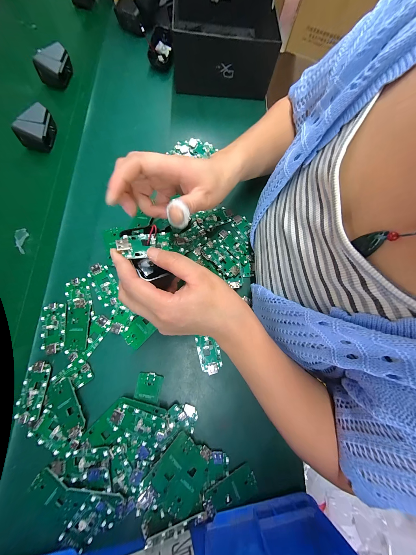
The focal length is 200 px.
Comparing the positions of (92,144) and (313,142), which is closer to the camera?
(313,142)

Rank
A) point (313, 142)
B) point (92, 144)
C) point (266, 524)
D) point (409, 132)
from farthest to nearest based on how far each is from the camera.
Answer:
point (92, 144) > point (266, 524) > point (313, 142) > point (409, 132)

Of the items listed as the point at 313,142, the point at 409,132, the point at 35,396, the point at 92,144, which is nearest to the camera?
the point at 409,132

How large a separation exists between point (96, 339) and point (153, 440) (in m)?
0.141

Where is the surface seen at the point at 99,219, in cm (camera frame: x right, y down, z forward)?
(-19.4, -10.3, 35.8)

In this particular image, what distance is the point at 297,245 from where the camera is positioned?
0.208 metres

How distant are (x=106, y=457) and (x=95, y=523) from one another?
58mm

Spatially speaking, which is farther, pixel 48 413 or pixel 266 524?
pixel 48 413

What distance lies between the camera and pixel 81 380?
25.1 cm

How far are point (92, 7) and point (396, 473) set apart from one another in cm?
92.7

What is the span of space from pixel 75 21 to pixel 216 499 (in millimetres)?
993

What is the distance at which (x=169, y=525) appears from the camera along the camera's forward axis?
0.670ft

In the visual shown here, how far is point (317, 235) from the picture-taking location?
0.185 metres

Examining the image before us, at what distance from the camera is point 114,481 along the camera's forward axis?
22.4cm

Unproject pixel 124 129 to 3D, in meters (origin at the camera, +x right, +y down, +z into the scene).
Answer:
(-0.161, -0.284, 0.387)

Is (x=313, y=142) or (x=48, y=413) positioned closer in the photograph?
(x=313, y=142)

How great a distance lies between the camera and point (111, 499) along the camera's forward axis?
0.700 ft

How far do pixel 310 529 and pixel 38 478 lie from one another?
0.953ft

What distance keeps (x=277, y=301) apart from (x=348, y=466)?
155mm

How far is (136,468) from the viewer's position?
227 mm

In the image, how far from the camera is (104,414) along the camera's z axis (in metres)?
0.245

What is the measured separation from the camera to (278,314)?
0.698 feet

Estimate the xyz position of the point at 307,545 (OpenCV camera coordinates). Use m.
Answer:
(0.093, 0.250, 0.187)
